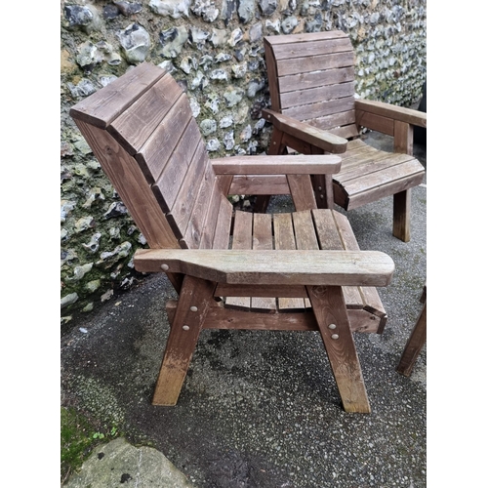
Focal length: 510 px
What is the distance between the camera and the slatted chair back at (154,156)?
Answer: 131.7 centimetres.
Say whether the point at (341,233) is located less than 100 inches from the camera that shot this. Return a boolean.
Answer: True
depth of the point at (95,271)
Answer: 191.0 centimetres.
